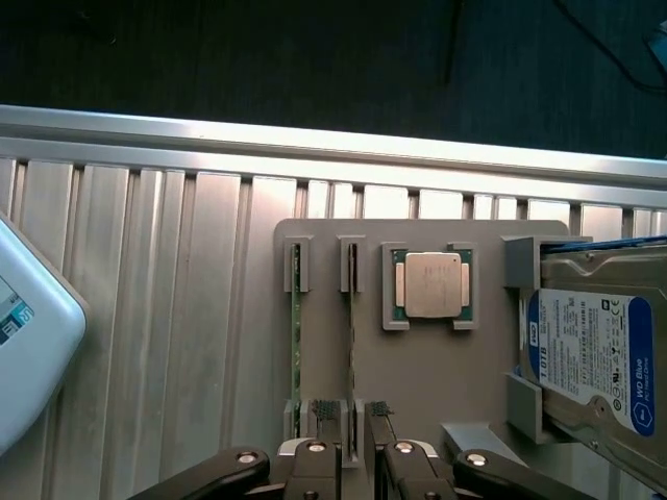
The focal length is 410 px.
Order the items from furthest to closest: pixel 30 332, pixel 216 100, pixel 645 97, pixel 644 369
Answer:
pixel 645 97 > pixel 216 100 > pixel 30 332 > pixel 644 369

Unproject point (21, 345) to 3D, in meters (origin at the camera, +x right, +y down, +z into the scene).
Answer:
(-0.188, 0.055, 0.245)

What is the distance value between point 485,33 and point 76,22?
1.140 meters

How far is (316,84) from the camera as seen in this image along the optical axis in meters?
1.166

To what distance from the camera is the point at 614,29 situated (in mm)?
1235

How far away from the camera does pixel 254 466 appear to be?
0.096m

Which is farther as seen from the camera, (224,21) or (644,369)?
(224,21)

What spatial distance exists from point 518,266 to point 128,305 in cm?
26.8

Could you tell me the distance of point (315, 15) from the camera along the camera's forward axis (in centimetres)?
118.2

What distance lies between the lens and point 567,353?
224 mm

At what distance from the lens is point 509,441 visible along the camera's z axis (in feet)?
0.927

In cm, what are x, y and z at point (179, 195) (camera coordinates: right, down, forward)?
(-10.9, -4.3, 29.2)

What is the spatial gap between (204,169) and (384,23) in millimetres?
1114

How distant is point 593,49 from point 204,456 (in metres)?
1.495

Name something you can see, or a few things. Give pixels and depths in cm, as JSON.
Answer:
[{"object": "grey holder", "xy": [417, 386], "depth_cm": 28.2}, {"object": "silver-and-blue hard drive", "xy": [590, 358], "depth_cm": 20.6}, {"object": "square silver processor", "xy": [435, 285], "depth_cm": 27.1}]

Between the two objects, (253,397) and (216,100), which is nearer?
(253,397)

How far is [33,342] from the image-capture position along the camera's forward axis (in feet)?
0.805

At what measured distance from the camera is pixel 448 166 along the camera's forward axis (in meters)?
0.302
